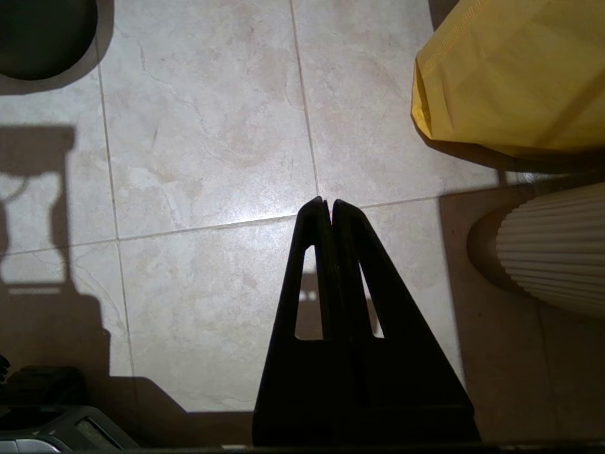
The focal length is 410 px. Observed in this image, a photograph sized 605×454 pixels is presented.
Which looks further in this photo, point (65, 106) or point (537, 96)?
point (65, 106)

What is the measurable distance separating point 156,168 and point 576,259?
1.779 feet

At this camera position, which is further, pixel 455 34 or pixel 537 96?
pixel 455 34

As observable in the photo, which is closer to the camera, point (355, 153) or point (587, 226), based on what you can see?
point (587, 226)

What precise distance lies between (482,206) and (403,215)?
0.12 meters

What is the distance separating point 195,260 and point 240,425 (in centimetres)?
25.0

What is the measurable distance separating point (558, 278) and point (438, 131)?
244 millimetres

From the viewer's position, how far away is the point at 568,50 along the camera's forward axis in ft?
1.15

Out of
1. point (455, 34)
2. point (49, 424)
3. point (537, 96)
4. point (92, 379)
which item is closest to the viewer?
point (49, 424)

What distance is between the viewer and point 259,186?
1.999ft

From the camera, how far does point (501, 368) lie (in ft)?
1.98

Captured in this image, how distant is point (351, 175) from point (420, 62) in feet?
0.61

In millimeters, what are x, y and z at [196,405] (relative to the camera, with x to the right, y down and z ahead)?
(-156, 261, 592)

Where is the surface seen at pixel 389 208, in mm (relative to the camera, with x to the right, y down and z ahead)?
(130, -28, 609)

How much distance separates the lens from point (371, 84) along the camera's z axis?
0.61 m

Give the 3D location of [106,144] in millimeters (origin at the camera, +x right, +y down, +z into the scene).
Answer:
(-294, -124, 609)

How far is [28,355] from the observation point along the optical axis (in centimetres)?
59.0

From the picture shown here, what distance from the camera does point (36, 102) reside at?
610mm

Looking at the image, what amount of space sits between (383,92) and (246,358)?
1.464 ft

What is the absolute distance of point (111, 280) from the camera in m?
0.60

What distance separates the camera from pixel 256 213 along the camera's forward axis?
60.8 centimetres

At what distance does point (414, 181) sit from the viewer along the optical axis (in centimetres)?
61.0

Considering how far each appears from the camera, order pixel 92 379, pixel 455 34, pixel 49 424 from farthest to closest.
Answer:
pixel 92 379
pixel 455 34
pixel 49 424
